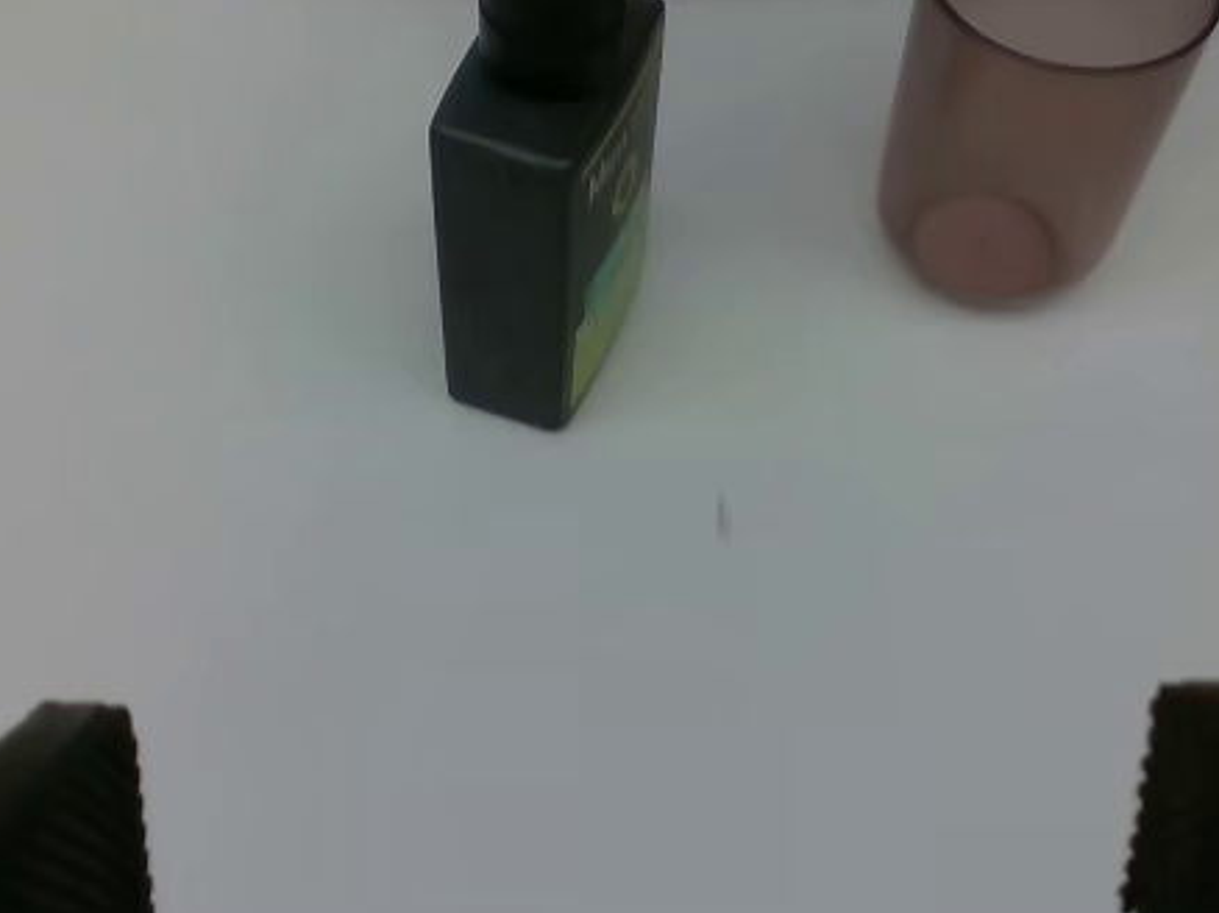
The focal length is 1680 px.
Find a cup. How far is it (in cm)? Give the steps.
Position in the image: (1045, 104)
Edge pixels: (907, 30), (1154, 152)
Apparent span = √((1154 − 907)² + (152 − 30)²) = 275 px
True span ≈ 6.5 cm
Depth = focal length × true span ÷ apparent span = 1680 × 6.5 ÷ 275 = 39.7 cm
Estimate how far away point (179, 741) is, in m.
0.370
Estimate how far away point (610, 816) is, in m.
0.362
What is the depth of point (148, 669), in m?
0.381
